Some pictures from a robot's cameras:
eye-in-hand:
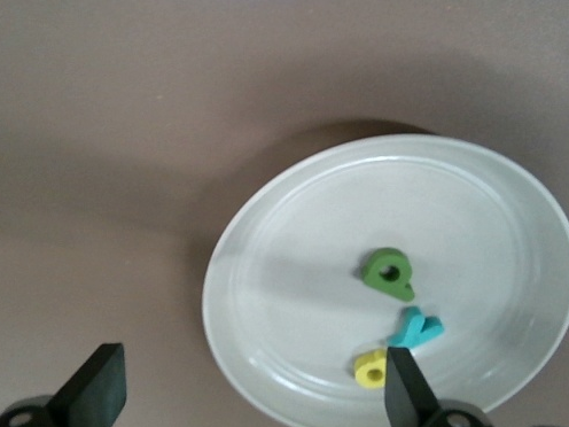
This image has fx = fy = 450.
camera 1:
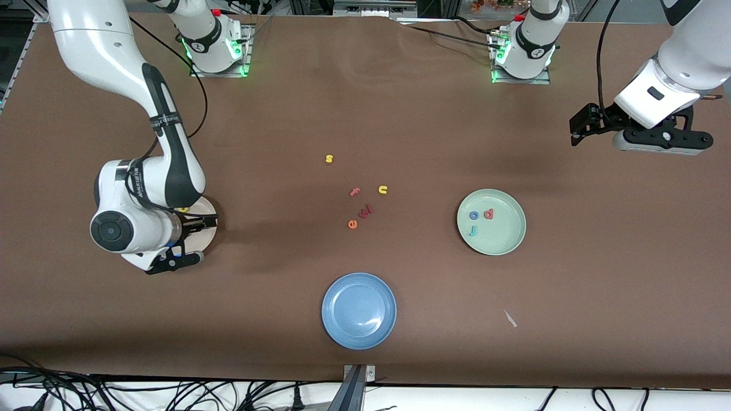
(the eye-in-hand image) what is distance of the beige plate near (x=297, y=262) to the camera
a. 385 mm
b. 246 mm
b
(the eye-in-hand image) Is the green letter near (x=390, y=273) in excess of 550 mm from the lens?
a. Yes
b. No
b
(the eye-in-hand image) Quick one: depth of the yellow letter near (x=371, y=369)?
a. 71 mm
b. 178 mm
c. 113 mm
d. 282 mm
d
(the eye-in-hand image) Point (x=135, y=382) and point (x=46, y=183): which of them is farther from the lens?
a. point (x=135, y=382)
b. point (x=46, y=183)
a
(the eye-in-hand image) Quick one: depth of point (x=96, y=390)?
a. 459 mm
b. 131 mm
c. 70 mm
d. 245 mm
b
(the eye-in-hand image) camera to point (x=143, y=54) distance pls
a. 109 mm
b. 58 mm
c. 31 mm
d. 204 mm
d
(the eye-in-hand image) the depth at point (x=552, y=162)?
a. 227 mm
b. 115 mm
a
